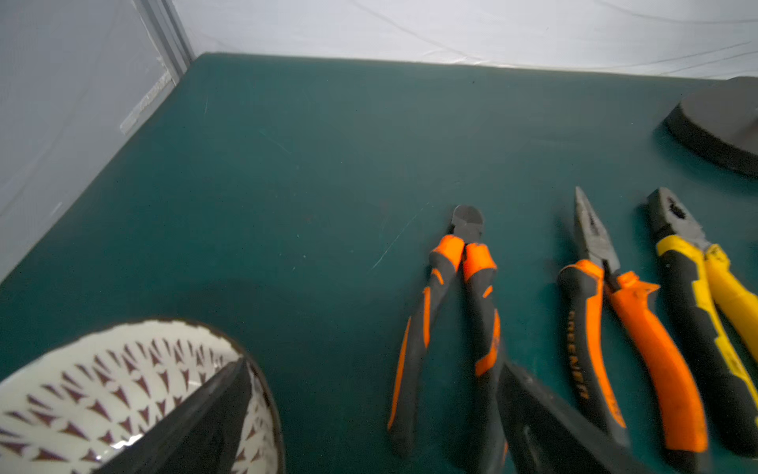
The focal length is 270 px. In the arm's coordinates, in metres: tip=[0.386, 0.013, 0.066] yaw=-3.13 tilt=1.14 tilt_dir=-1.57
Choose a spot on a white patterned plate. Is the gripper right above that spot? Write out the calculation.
White patterned plate: pixel (83, 402)
Spot straight below the gripper: (370, 404)
Error right in the picture ≈ -0.120 m
Error up in the picture ≈ -0.004 m
Picture right, in the arm's axes = (cos(yaw), sin(yaw)) = (cos(-3.13), sin(-3.13)) = (-1.000, -0.012)
Picture up, in the arm's axes = (-sin(yaw), cos(yaw)) = (0.012, -1.000)
Move = error right · picture right + error up · picture up = -0.120 · (-1.000, -0.012) + (-0.004) · (0.012, -1.000) = (0.120, 0.005) m
New position = tip + move = (0.386, 0.013) + (0.120, 0.005) = (0.506, 0.018) m
Distance to move = √(0.120² + 0.005²) = 0.120 m
Lined up (within 0.02 m)? 0.120 ≥ 0.02, so no
